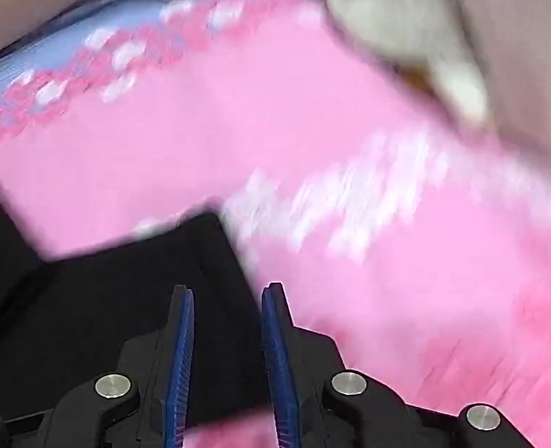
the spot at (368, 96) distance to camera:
32 cm.
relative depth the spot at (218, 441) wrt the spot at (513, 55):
-6 cm.
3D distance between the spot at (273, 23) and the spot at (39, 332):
34 cm.
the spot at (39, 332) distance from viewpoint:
22 cm.
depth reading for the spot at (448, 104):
30 cm.
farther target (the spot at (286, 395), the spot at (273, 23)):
The spot at (273, 23).
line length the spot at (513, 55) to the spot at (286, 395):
27 cm.
